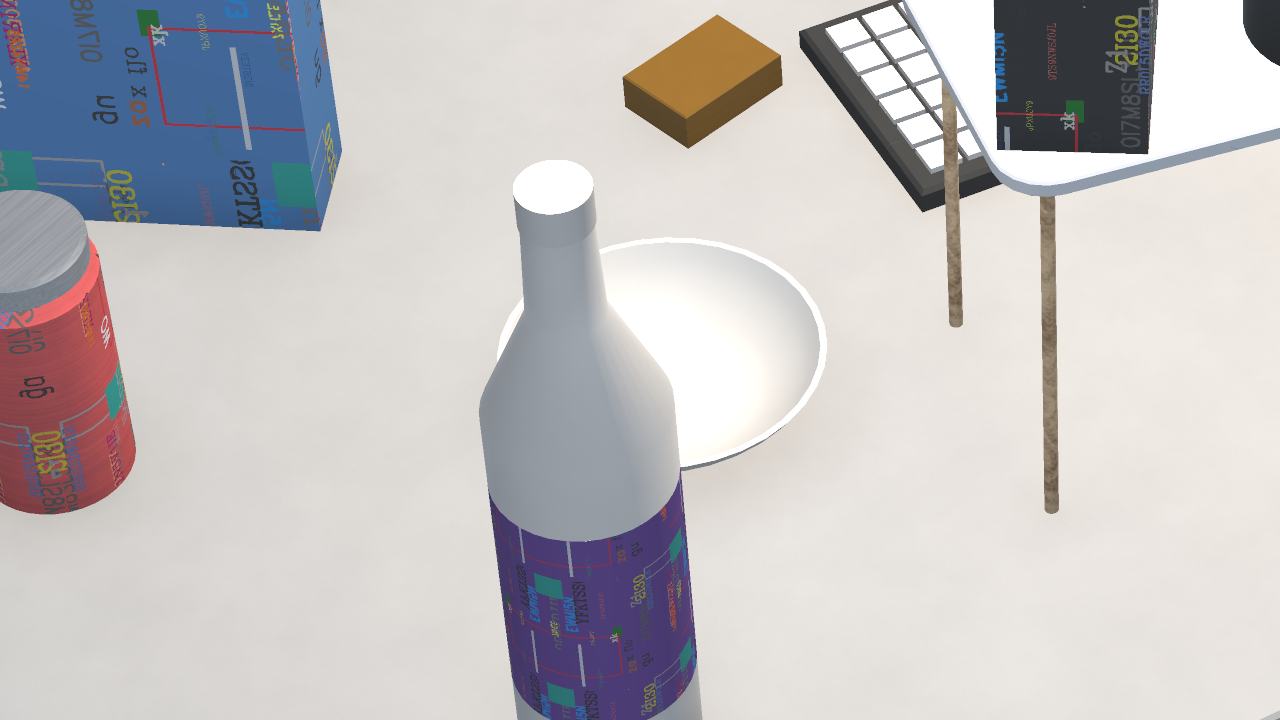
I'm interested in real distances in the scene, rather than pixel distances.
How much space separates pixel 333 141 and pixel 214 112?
80mm

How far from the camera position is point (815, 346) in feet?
7.13

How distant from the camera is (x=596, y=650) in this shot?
6.463ft

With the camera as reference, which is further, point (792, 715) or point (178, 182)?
point (178, 182)

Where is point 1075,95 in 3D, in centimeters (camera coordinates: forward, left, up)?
(196.8, -17.2, 10.4)

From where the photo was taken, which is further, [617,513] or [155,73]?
[155,73]

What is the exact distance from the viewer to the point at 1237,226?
2.25 meters

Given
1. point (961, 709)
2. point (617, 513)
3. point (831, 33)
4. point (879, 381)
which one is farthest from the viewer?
point (831, 33)

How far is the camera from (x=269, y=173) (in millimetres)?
2263

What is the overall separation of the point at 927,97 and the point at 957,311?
136mm

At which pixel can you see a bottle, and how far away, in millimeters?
(585,484), 1905 millimeters

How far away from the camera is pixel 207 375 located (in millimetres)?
2222

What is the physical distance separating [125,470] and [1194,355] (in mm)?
470

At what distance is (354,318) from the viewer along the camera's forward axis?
2242 millimetres

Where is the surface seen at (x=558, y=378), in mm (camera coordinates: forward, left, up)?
(1887, 31, -7)

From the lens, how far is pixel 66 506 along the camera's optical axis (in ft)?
7.07

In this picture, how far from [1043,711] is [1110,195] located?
1.030 ft

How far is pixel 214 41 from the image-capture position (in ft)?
7.25
